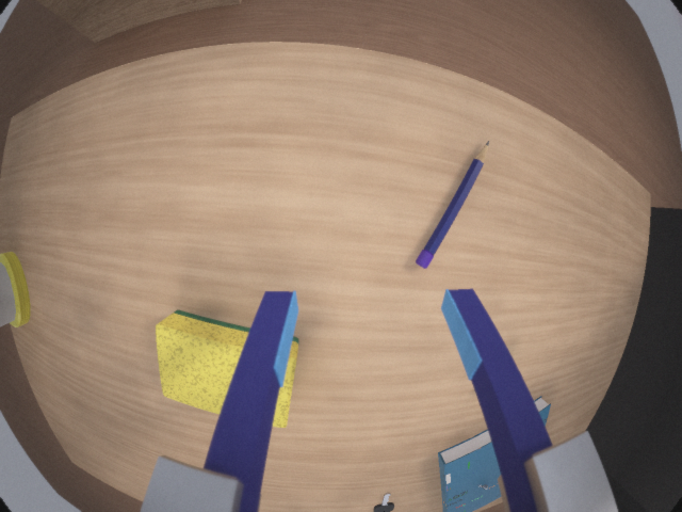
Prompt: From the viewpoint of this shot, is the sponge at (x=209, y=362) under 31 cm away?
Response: yes

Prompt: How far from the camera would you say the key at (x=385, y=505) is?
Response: roughly 20.2 cm

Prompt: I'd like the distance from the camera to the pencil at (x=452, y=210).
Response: roughly 15.2 cm

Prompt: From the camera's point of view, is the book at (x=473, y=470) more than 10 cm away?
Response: yes

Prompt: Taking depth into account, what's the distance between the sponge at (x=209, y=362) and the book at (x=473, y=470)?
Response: roughly 28.4 cm

